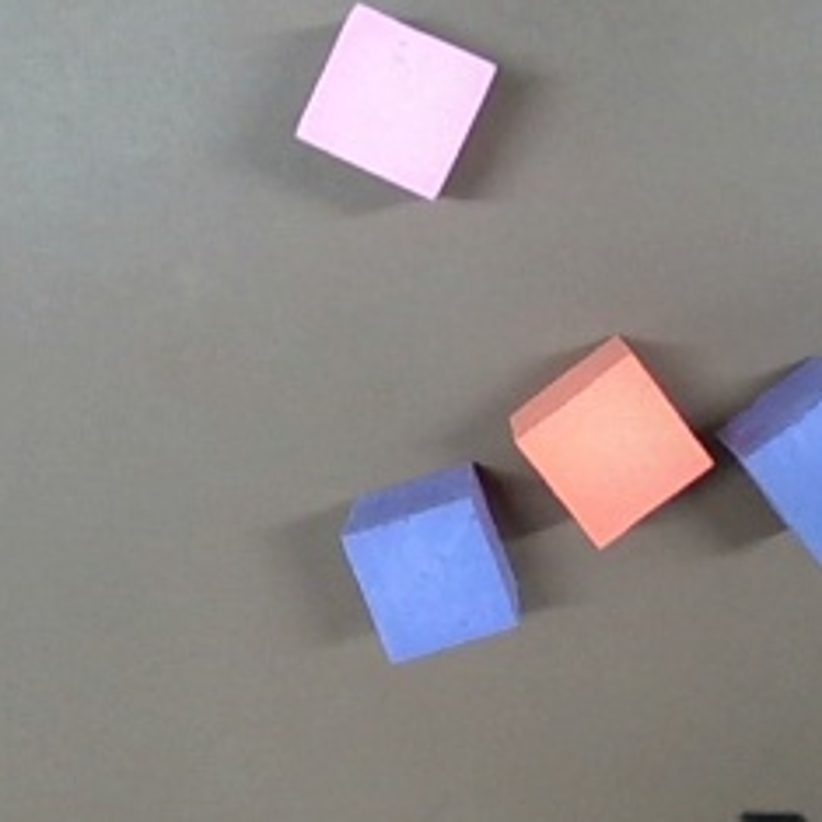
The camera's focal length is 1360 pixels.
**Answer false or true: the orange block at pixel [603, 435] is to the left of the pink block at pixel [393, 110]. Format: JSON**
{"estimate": "false"}

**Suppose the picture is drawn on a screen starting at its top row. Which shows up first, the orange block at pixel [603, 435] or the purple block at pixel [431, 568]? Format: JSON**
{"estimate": "the orange block"}

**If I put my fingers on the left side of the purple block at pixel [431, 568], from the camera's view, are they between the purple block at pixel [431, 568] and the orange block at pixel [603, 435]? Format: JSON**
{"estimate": "no"}

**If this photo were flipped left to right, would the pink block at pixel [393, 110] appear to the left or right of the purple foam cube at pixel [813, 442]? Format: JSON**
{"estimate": "right"}

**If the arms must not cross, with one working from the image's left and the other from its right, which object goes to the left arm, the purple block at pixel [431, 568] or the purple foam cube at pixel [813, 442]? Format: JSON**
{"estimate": "the purple block"}

